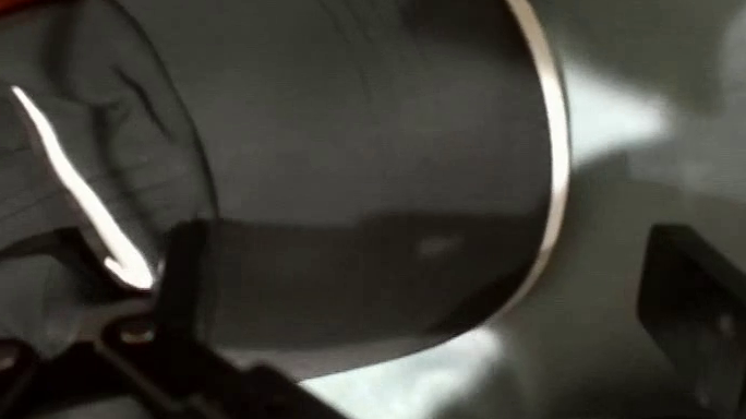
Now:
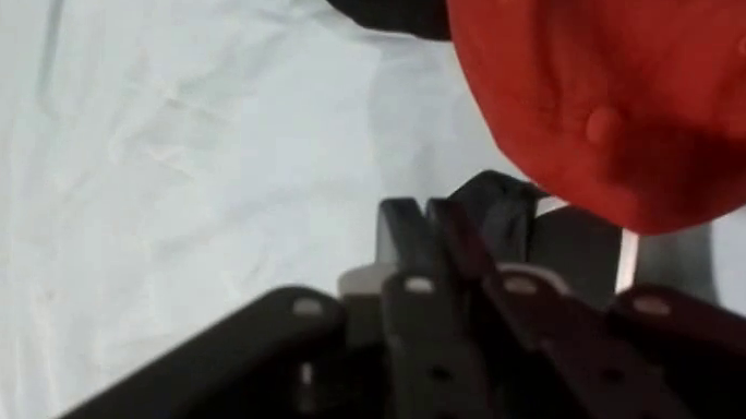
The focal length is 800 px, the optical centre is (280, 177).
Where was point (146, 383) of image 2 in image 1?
on the gripper
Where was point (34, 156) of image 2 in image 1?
out of view
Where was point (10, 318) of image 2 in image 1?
out of view
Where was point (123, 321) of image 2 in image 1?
out of view
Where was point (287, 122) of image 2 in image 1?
out of view
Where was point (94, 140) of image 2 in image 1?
out of view
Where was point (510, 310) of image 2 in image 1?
on the gripper
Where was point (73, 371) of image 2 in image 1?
out of view
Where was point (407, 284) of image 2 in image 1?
on the gripper
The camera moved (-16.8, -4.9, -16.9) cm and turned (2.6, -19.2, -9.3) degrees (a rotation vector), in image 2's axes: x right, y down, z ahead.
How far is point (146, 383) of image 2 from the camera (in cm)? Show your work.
Match in image 1: it moves with the camera, so can't triangulate
Estimated depth ≈ 10.3 cm
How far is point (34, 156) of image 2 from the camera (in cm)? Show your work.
Match in image 1: out of view, so can't triangulate
Estimated depth ≈ 69.9 cm
